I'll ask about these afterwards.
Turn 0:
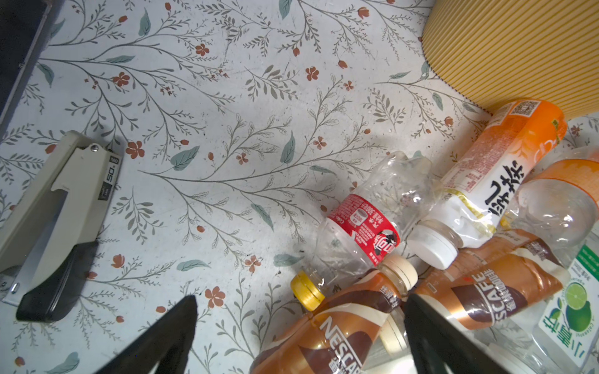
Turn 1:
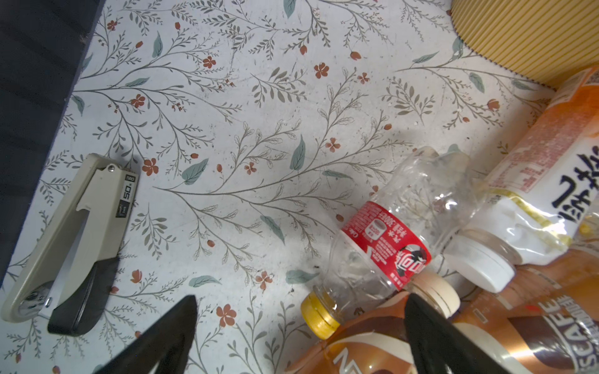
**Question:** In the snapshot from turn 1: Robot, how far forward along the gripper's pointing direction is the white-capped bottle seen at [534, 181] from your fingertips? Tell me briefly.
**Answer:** Close to 2.7 in.

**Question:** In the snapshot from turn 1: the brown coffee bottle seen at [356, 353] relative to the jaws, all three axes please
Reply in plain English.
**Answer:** 1.6 in right, 2.8 in down and 0.7 in forward in the gripper frame.

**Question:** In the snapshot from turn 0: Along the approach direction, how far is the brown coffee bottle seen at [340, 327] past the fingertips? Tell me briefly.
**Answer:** Close to 1.6 in.

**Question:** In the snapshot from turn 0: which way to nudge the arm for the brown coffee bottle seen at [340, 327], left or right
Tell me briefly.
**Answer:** Right, no doubt.

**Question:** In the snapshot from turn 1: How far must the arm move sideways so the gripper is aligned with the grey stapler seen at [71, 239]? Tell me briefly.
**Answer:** Roughly 8.3 in left for the grey stapler seen at [71, 239].

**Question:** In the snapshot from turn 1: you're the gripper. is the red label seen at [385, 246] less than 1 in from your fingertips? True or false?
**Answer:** False

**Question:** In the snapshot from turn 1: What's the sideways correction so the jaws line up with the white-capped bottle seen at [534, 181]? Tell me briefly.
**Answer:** 6.5 in right, approximately.

